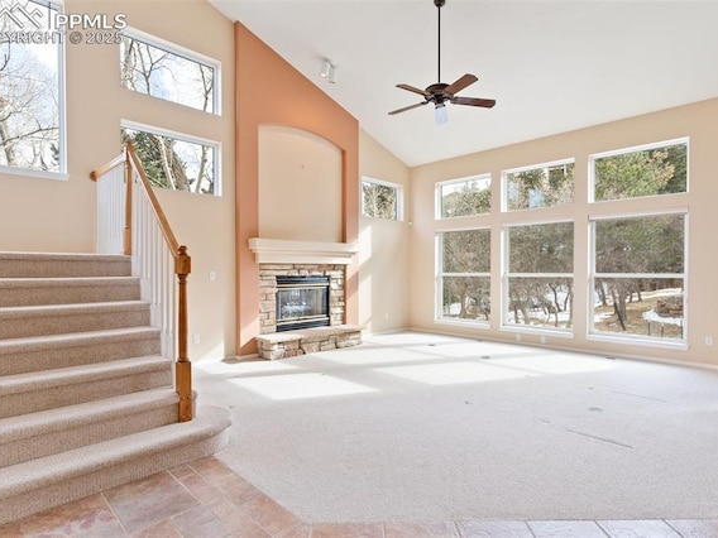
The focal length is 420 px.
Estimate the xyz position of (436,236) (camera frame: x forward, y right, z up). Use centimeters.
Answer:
(851, 161, 66)

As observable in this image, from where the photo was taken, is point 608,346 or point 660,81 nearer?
point 660,81

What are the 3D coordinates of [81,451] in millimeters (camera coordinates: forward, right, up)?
(2549, -1653, -1091)

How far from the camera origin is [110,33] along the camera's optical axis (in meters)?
5.07

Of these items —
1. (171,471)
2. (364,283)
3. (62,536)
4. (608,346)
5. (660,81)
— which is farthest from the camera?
(364,283)

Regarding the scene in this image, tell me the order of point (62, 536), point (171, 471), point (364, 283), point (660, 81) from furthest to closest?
point (364, 283) → point (660, 81) → point (171, 471) → point (62, 536)

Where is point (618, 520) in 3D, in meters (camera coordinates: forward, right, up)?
(2.14, 1.37, -1.32)

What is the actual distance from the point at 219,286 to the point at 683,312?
21.1 feet

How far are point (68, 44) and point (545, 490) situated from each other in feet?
20.5

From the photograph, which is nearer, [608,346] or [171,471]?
[171,471]

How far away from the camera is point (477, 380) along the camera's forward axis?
489 cm

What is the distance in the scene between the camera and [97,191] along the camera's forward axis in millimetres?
4907

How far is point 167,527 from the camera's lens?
2.13m

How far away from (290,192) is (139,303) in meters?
3.72

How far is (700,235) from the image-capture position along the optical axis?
534 cm

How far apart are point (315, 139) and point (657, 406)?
601 centimetres

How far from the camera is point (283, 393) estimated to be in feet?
14.5

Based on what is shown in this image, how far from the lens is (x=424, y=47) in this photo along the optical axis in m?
5.50

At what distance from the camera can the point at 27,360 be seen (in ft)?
9.26

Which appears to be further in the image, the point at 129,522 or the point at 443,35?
the point at 443,35

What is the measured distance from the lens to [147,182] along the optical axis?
137 inches

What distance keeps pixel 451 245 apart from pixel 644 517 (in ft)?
21.2

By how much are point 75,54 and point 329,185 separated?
385 cm
